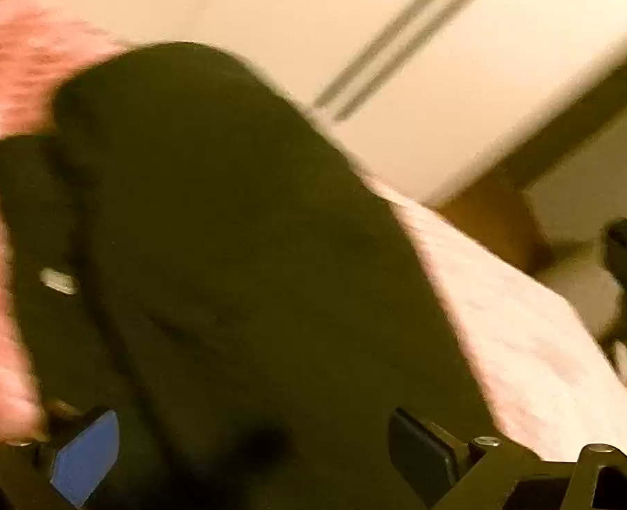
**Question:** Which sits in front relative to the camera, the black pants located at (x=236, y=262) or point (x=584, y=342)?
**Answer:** the black pants located at (x=236, y=262)

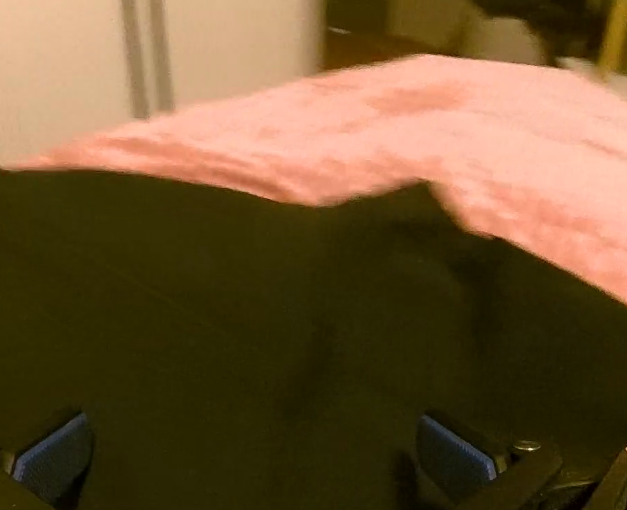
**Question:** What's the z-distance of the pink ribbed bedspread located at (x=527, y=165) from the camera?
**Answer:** 0.34 m

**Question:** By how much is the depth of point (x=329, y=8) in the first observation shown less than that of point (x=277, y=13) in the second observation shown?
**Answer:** 0.22 m

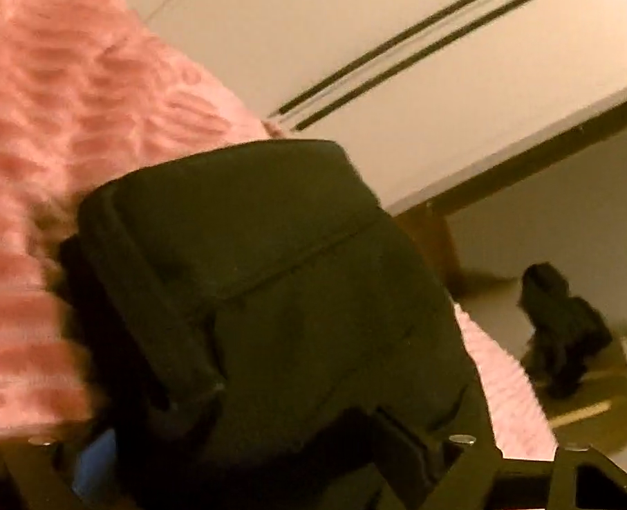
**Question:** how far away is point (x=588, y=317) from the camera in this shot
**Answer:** 1.79 m

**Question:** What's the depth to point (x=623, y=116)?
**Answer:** 2.10 m

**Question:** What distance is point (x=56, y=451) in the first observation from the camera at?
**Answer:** 0.09 m

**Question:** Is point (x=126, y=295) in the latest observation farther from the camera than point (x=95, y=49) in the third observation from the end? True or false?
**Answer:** false

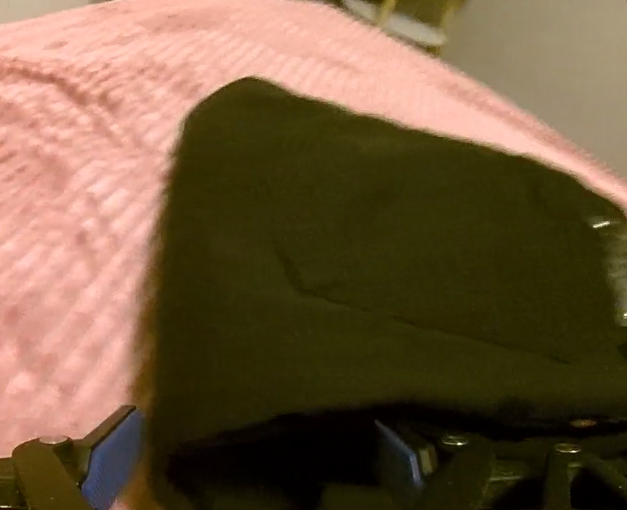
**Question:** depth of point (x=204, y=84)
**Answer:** 0.40 m

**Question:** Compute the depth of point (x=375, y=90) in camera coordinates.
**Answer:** 0.50 m

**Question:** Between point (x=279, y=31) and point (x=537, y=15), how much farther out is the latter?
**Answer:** 1.10 m

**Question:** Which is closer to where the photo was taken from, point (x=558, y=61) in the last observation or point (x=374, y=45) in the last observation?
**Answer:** point (x=374, y=45) in the last observation

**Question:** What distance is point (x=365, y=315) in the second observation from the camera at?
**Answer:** 0.21 m

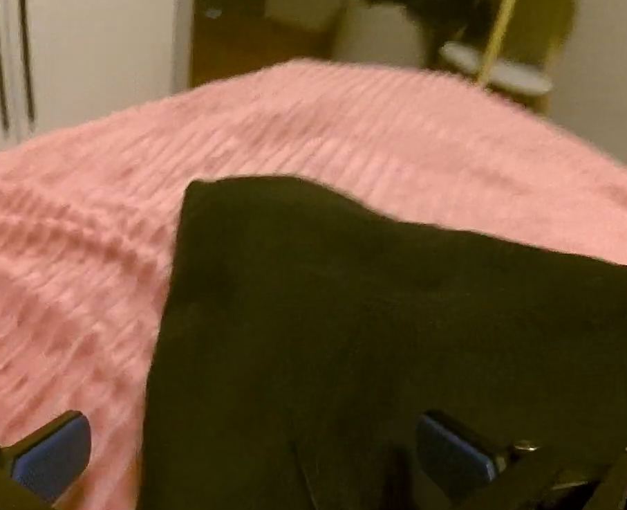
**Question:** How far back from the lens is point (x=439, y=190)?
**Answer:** 0.37 m

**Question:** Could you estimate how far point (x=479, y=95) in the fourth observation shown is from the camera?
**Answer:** 0.60 m

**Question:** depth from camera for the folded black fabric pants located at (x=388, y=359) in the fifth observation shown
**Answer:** 0.18 m

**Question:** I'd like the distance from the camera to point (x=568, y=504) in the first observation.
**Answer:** 0.07 m

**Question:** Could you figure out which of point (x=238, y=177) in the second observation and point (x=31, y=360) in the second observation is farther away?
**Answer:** point (x=238, y=177) in the second observation

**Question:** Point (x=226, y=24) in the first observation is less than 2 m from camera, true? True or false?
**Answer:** true

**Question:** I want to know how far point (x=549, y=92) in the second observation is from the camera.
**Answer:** 0.49 m

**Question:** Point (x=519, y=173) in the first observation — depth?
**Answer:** 2.44 m

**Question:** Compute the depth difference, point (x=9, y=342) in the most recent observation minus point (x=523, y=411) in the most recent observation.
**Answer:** 0.03 m

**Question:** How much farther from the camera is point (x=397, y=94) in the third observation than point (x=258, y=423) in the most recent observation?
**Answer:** 0.95 m

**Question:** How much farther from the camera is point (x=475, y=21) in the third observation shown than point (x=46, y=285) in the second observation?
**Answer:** 0.75 m

